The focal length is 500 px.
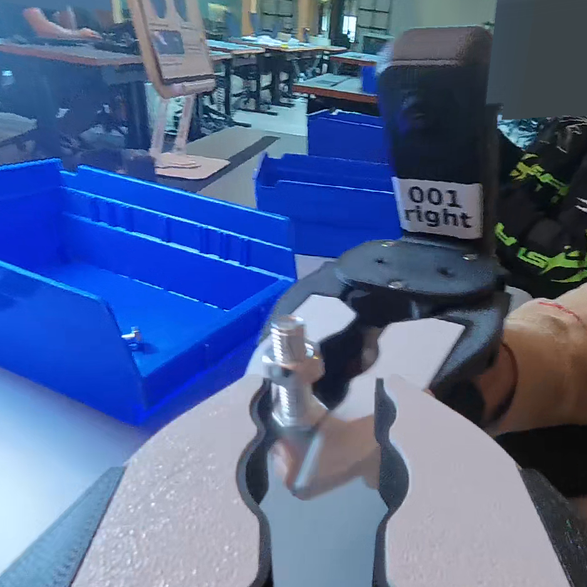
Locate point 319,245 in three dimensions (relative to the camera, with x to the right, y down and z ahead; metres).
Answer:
(0.040, -0.058, 0.758)

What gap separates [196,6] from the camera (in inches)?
49.41

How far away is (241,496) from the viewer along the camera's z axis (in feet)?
0.269

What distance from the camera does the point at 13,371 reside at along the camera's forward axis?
0.402 m

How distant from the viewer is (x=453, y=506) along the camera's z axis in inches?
3.07

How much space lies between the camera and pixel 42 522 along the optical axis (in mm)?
271

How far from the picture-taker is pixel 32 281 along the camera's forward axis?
1.065 feet

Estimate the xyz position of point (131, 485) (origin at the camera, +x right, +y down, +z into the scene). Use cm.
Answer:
(-2.9, 3.4, 8.6)

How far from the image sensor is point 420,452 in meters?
0.092

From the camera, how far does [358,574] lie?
246mm

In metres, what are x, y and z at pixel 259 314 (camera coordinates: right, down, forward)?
(-0.028, 0.022, 0.433)

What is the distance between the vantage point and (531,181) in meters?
0.973
